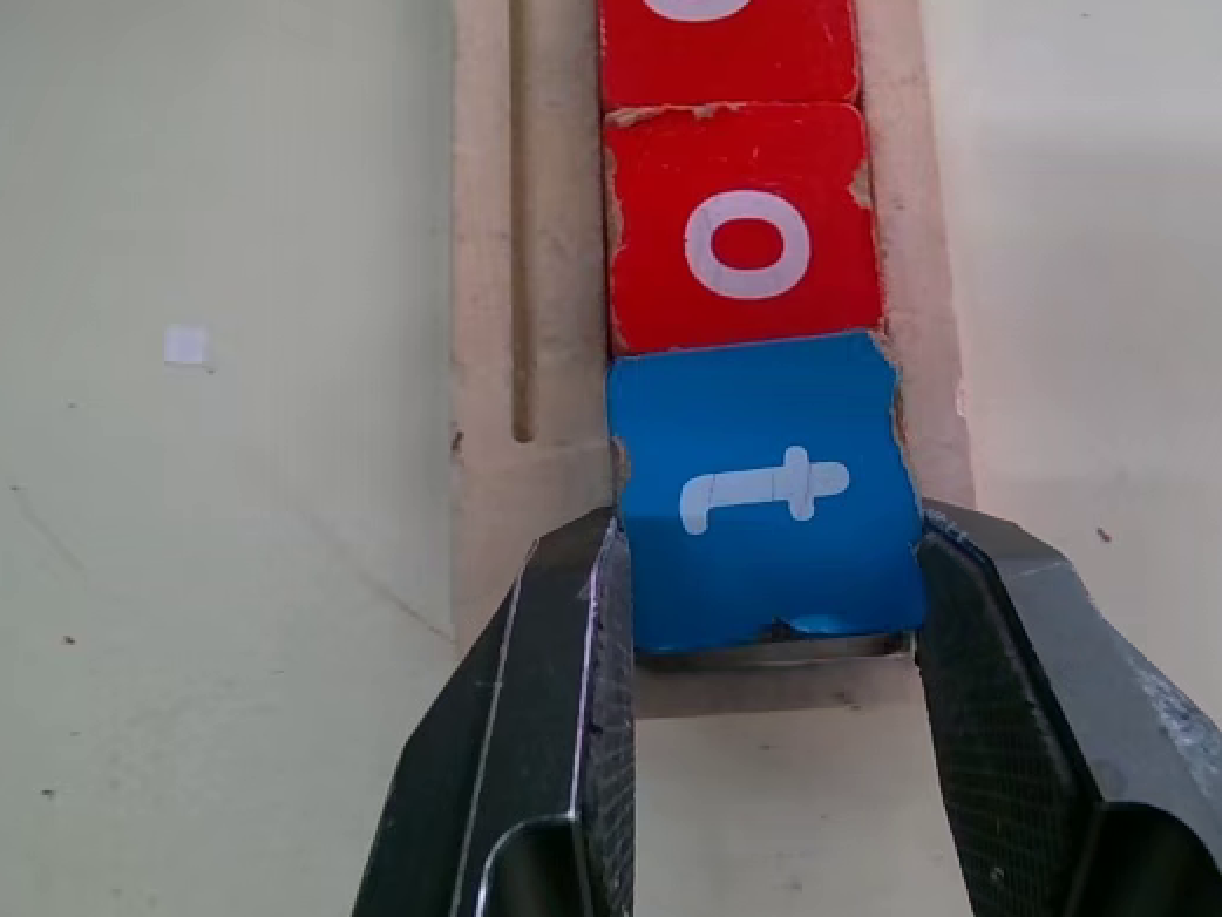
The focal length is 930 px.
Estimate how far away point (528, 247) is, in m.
0.108
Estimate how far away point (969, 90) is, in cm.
11.6
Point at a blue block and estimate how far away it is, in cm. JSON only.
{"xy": [768, 498], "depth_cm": 9.4}
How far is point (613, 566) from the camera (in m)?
0.087
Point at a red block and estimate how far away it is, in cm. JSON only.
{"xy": [725, 5], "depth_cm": 11.0}
